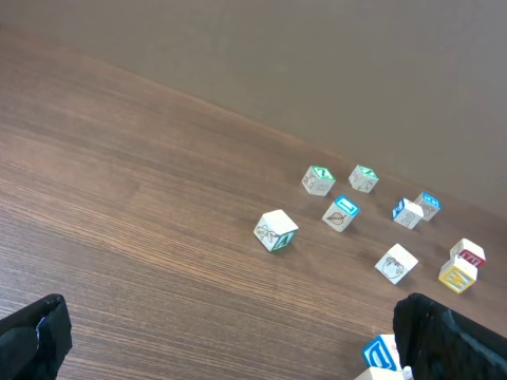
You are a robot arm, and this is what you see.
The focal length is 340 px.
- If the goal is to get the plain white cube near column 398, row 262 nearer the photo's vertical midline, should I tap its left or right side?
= right
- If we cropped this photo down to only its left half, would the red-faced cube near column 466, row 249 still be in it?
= no
